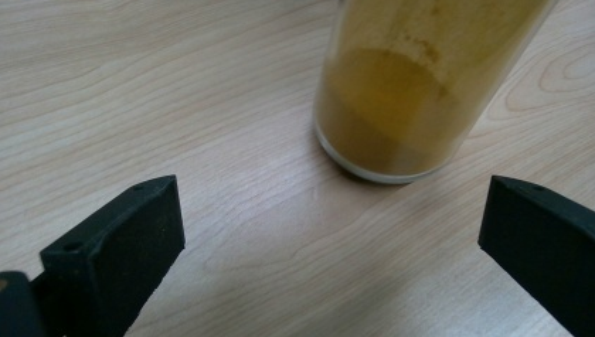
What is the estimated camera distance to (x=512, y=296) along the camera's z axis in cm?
13.5

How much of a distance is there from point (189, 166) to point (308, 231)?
72 millimetres

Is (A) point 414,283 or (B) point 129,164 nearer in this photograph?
(A) point 414,283

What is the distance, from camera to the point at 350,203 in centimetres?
15.5

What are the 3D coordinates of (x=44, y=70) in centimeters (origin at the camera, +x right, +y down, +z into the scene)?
(-15.4, -6.0, 18.7)

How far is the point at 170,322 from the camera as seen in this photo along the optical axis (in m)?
0.12

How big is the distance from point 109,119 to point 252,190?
0.305 ft

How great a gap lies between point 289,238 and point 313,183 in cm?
3.2

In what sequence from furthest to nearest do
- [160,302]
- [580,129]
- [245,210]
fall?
[580,129] → [245,210] → [160,302]

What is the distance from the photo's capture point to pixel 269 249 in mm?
142

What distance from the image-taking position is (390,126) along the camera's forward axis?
5.10 inches

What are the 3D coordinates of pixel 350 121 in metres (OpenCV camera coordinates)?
(0.024, -0.021, 0.138)

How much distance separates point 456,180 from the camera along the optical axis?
16.3 cm

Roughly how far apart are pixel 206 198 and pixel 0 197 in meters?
0.10

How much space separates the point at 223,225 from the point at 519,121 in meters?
0.18

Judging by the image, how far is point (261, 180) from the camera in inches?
6.37

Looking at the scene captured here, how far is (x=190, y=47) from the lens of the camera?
0.20 meters

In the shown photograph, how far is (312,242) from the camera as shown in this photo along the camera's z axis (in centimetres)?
14.4

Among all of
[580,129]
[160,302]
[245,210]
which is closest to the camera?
[160,302]

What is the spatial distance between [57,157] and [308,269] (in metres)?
0.14

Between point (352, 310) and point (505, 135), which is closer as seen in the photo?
point (352, 310)

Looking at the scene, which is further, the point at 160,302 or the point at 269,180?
the point at 269,180

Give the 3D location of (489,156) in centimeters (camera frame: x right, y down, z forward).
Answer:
(10.7, -0.7, 17.0)
